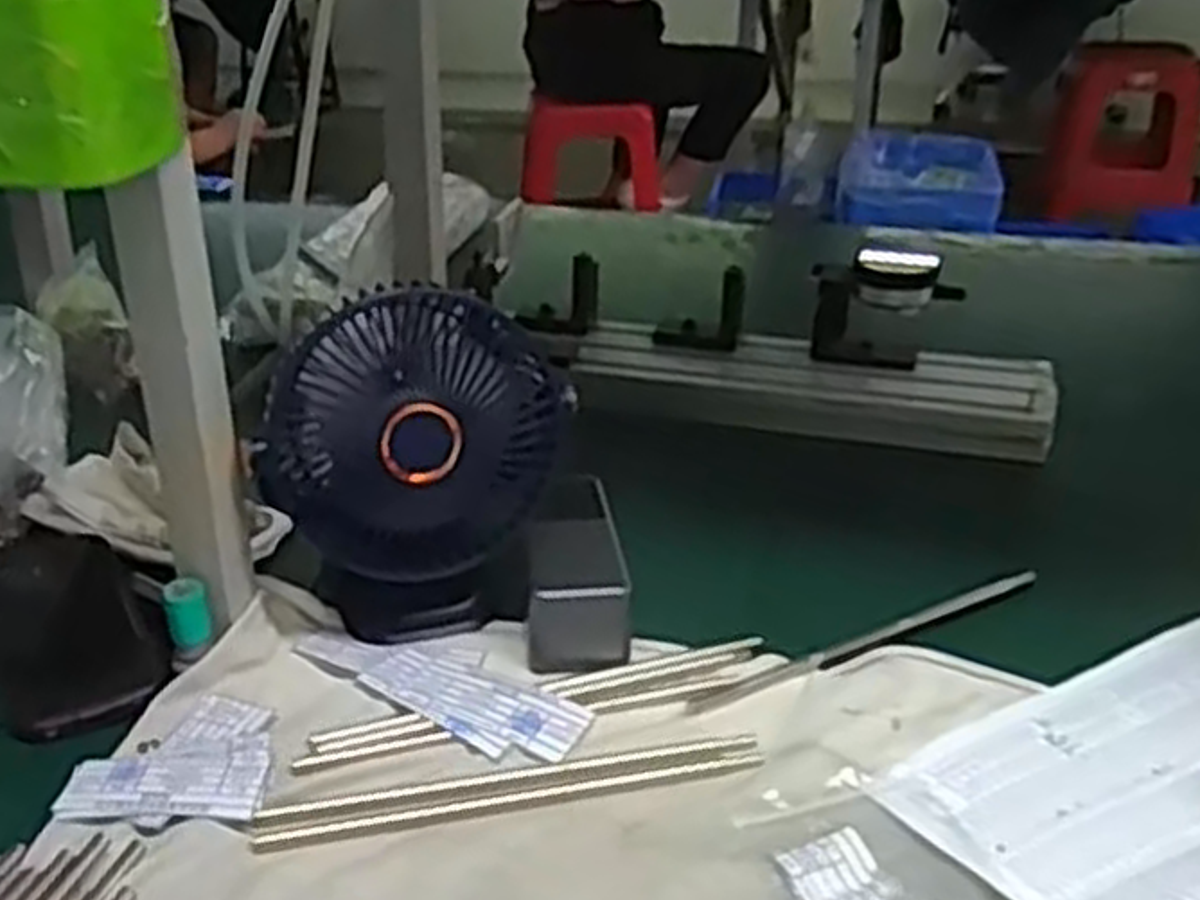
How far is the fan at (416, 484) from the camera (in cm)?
70.0
